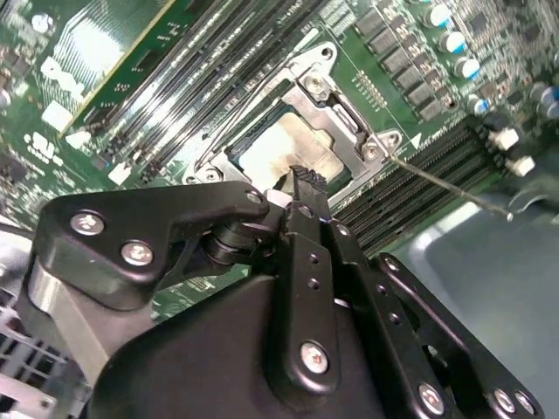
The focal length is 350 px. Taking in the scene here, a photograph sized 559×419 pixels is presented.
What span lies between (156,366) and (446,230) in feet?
0.634

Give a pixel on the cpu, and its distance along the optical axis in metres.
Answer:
(274,151), 0.174 metres

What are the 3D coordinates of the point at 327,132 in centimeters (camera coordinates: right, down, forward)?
(2.4, -3.7, 16.9)

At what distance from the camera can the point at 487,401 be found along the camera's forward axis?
0.254ft

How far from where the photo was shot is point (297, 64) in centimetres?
15.9

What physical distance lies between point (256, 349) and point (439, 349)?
60 millimetres

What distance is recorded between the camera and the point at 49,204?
68mm

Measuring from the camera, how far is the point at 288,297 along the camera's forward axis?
0.245 feet

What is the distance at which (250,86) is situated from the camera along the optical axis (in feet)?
0.537

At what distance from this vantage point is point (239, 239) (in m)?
0.111

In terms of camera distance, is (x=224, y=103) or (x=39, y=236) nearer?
(x=39, y=236)

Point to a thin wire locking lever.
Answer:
(445, 187)

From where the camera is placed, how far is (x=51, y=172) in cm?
18.4

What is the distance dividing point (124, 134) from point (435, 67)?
0.503 ft

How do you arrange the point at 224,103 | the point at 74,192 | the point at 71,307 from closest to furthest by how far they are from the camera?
the point at 71,307
the point at 224,103
the point at 74,192

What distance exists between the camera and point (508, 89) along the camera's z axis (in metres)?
0.170

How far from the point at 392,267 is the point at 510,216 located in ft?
0.353

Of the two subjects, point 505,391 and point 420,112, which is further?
point 420,112

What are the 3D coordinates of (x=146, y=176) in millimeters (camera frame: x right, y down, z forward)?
(-66, -16, 175)
